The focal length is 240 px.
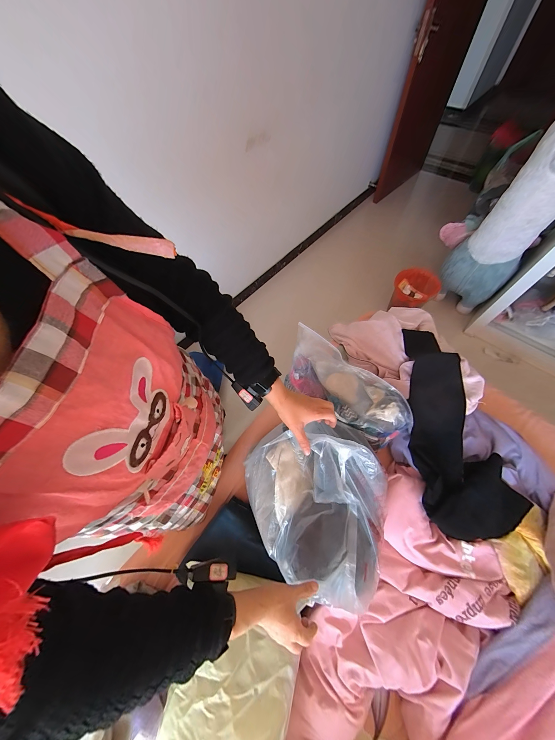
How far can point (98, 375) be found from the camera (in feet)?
0.68

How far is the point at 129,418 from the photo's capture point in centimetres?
25.2

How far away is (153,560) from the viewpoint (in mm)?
603

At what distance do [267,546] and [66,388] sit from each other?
0.59 meters

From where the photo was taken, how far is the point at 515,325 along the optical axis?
1.40 m

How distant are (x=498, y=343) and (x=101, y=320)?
1988mm

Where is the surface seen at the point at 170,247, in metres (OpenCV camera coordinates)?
(-0.095, -0.109, 0.209)

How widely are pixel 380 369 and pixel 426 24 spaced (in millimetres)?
1643

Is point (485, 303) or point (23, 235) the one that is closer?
point (23, 235)

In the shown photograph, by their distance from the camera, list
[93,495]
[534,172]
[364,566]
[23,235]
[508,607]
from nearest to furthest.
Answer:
[23,235] → [93,495] → [364,566] → [508,607] → [534,172]

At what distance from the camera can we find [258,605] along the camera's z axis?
0.36 metres

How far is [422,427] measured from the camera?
71.8 centimetres

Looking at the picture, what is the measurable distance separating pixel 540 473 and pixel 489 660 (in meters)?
0.48

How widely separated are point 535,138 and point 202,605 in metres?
2.03

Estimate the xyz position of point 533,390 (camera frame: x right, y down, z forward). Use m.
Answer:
(1.617, 0.132, 1.484)

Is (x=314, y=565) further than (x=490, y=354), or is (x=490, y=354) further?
(x=490, y=354)

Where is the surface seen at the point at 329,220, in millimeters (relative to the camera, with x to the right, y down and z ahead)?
(452, -1310, 2059)

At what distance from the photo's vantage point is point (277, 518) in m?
0.59

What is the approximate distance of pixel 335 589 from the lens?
46.3cm

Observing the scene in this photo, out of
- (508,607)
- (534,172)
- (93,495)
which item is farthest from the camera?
(534,172)

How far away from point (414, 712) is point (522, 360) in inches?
67.08

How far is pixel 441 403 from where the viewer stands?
28.48 inches

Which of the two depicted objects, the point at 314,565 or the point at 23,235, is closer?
the point at 23,235
